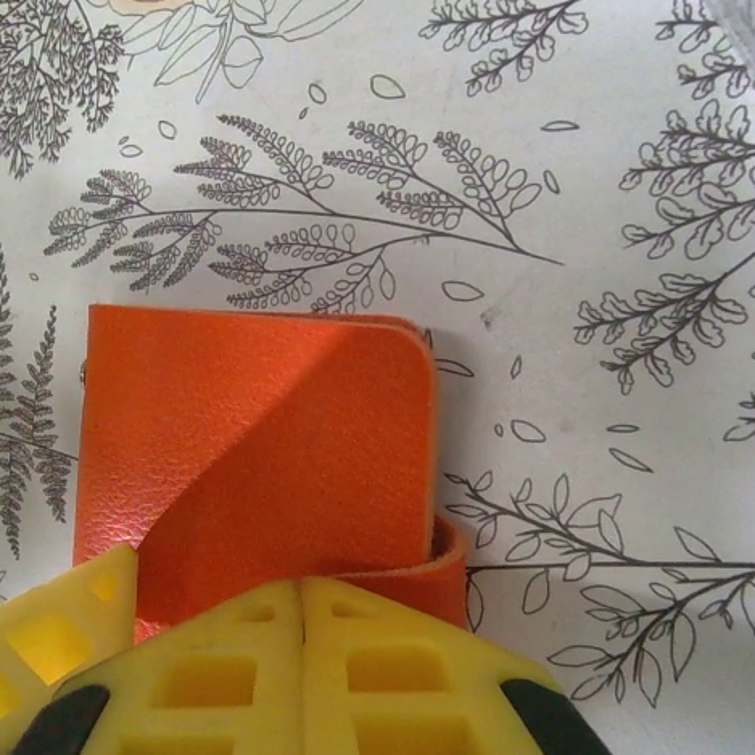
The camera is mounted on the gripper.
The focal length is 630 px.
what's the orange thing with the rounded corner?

looks like a small leather wallet or case

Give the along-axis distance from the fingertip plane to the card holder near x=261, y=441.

It's 1.2 centimeters.

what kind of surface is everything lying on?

a white surface with black leafy branch drawings

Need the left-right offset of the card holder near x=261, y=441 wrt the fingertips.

0.6 centimeters left or so.

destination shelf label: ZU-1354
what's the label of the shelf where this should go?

it should go to the shelf labelled ZU-1354.

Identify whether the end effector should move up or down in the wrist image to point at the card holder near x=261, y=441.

Go up.

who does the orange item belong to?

can't tell from the photo

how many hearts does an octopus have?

three

